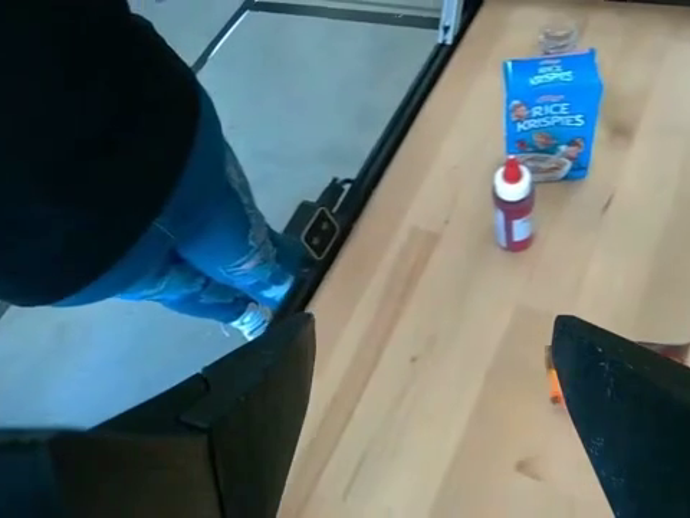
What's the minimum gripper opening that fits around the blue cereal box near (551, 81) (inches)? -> Roughly 2.9 in.
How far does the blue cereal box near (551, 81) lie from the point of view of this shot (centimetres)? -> Estimated at 36.6 cm.
